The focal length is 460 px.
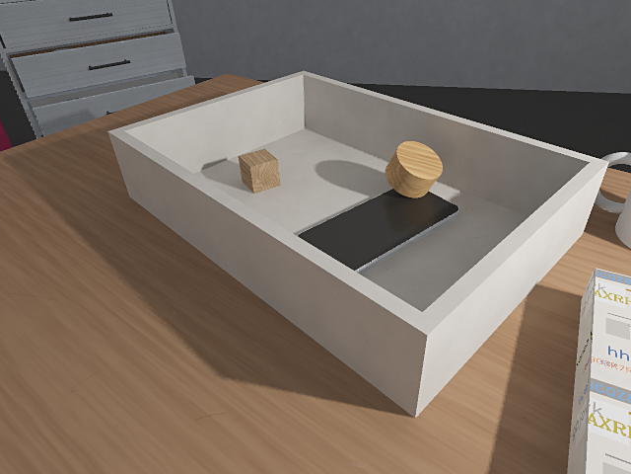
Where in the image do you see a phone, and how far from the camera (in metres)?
(380, 228), 0.419 metres

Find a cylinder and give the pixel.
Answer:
(413, 169)

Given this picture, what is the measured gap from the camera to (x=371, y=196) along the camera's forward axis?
0.481m

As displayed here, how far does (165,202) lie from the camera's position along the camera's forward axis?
1.421 ft

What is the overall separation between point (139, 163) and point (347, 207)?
202 millimetres

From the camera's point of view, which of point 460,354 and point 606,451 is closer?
point 606,451

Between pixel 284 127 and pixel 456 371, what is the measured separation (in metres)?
0.404

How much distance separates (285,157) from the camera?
1.841ft

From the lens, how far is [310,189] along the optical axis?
498mm

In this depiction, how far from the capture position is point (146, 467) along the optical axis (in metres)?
0.264

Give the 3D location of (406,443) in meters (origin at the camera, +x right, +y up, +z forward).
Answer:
(0.053, -0.120, 0.265)

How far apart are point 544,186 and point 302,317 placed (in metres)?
0.257

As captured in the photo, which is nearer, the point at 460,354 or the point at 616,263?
the point at 460,354

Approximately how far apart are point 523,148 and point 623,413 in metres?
0.248

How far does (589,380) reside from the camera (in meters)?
0.255

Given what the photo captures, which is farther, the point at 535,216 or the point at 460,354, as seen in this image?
the point at 535,216

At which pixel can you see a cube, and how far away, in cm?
(259, 171), 48.4 cm

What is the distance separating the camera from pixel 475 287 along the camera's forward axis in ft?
0.851

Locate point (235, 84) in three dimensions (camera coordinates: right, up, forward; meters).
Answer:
(-0.138, 0.263, 0.799)

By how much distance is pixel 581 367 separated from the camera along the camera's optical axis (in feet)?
0.928
